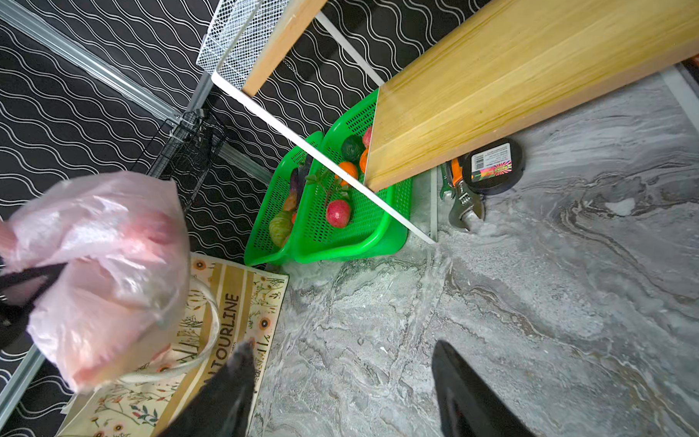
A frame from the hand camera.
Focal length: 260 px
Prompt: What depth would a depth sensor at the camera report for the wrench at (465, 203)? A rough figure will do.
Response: 39 cm

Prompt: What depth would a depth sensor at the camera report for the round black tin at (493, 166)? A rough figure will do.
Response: 37 cm

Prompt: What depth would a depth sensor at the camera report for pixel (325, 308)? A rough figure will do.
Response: 54 cm

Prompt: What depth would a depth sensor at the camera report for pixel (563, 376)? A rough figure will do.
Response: 25 cm

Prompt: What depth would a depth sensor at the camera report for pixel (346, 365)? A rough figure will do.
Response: 44 cm

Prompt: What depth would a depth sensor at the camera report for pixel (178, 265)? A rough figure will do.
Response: 32 cm

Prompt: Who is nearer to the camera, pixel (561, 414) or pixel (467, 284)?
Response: pixel (561, 414)

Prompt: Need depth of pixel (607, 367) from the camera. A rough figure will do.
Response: 24 cm

